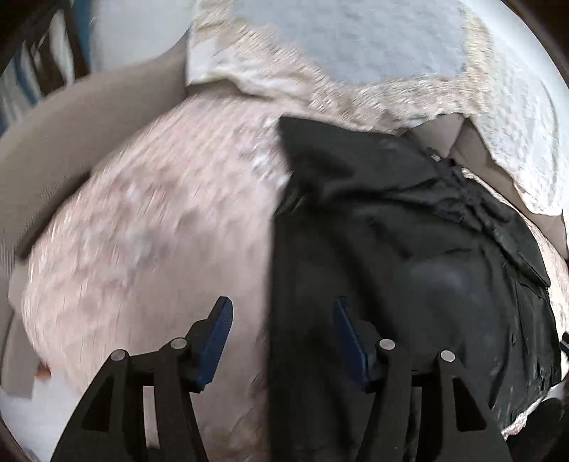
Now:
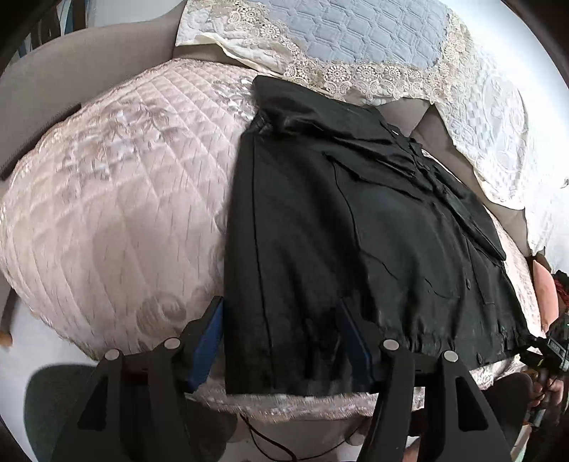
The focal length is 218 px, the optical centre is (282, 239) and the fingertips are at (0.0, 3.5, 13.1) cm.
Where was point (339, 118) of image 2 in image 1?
[379, 164]
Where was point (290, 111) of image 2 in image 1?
[329, 176]
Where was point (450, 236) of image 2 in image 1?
[498, 284]
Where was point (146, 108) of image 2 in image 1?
[160, 180]
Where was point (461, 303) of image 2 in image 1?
[504, 369]
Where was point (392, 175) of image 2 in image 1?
[442, 226]
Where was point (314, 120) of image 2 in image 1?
[357, 184]
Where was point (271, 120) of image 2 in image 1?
[307, 189]
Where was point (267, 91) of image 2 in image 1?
[295, 139]
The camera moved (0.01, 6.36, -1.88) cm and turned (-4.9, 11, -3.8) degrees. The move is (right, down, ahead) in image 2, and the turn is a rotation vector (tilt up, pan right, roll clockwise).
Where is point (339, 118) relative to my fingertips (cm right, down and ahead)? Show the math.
In image 1: (379, 164)
Lens distortion: too large to triangulate
Estimated depth ≈ 25.5 cm
Right of the camera ≈ 7.8 cm
Down from the camera ≈ -16.4 cm
Offset = (right, down, depth) - fingertips = (7.8, -16.4, 25.5) - (0.0, 3.5, 13.1) = (7.8, -19.9, 12.4) cm
Between the fingers? no
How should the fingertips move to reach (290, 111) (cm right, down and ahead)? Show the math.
In image 1: (329, 176)
Lens distortion: too large to triangulate
Estimated depth ≈ 22.1 cm
Right of the camera ≈ 0.9 cm
Down from the camera ≈ -14.9 cm
Offset = (right, down, depth) - fingertips = (0.9, -14.9, 22.1) - (0.0, 3.5, 13.1) = (0.9, -18.4, 9.0) cm
Between the fingers? no
